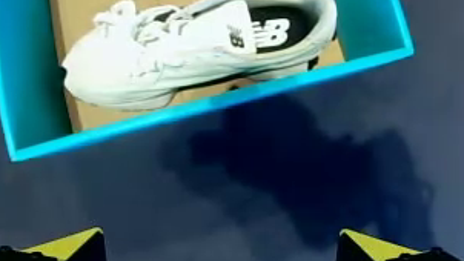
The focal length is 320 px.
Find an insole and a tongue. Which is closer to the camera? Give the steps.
Insole: pixel (281, 28), depth ≈ 33.8 cm
Tongue: pixel (223, 28), depth ≈ 28.2 cm
Comparison: 28.2 < 33.8
Answer: tongue
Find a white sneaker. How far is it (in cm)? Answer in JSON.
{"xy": [137, 59], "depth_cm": 29.0}
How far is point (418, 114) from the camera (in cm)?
40.0
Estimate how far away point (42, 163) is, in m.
0.372
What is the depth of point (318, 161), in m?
0.391
